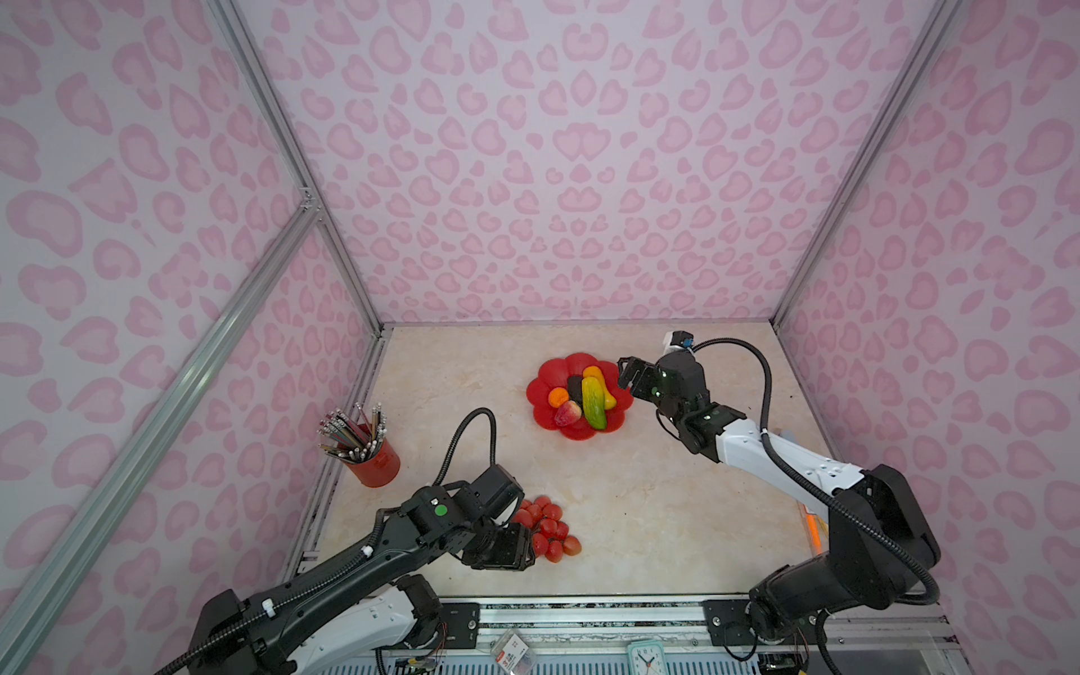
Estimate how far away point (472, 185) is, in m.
0.959
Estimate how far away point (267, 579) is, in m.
0.807
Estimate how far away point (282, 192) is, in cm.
87.4
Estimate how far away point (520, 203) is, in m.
0.995
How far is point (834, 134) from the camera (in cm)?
87.8
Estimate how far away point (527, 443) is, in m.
0.991
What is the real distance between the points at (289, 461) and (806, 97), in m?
1.287
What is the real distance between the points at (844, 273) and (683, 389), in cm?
64.7
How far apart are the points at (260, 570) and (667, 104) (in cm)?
120.5
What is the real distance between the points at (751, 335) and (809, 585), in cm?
78.4
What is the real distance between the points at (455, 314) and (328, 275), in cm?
34.4
